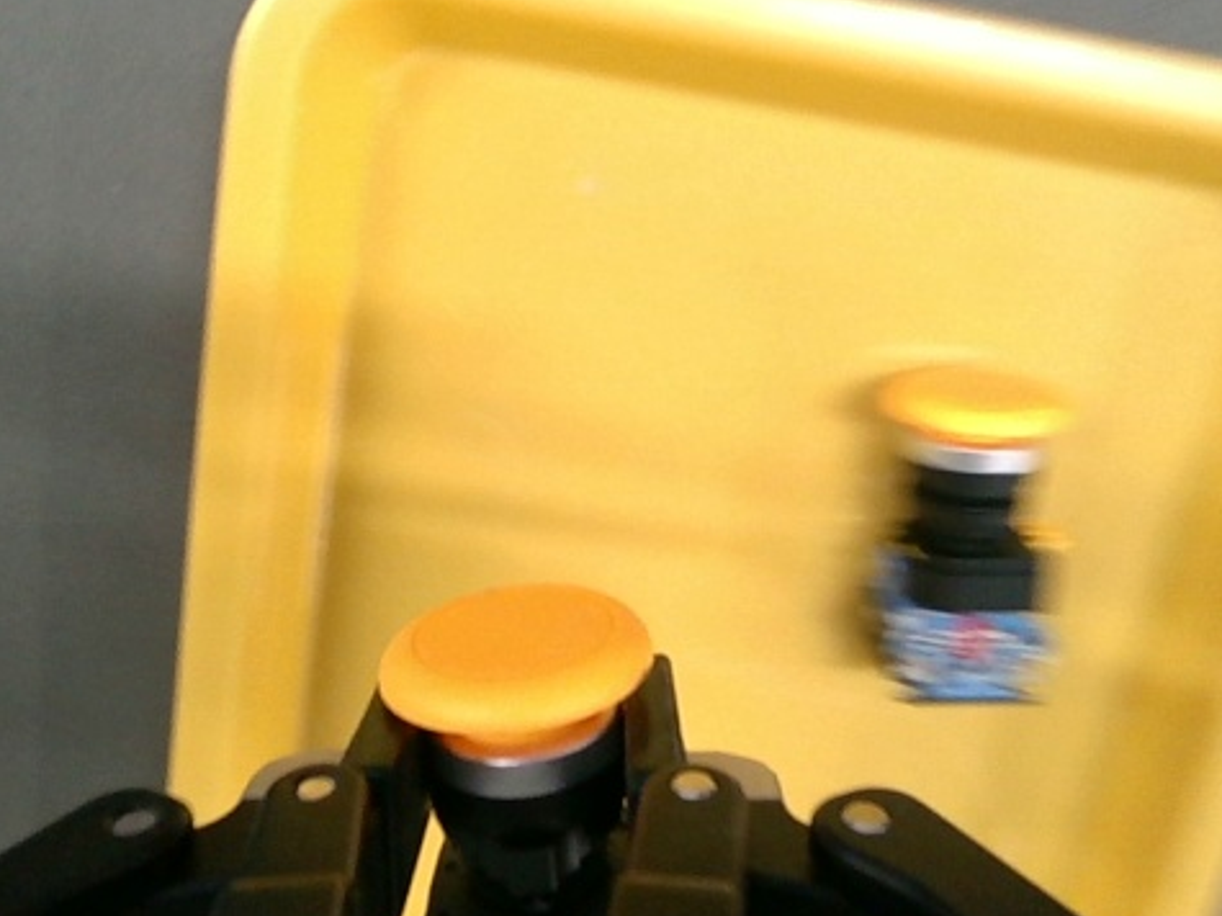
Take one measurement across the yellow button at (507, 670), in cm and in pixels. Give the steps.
True size ≈ 3.7 cm
Endpoints: (379, 670), (647, 670)
Apparent size = 647 − 379 = 268 px
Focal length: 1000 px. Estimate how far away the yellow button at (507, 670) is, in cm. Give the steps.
Distance from the camera = focal length × true size / apparent size = 1000 × 3.7 / 268 = 13.8 cm
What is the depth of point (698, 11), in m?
0.210
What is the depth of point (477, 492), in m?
0.260
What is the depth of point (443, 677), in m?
0.134
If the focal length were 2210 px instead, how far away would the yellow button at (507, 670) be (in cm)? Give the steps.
Distance from the camera = focal length × true size / apparent size = 2210 × 3.7 / 268 = 30.5 cm
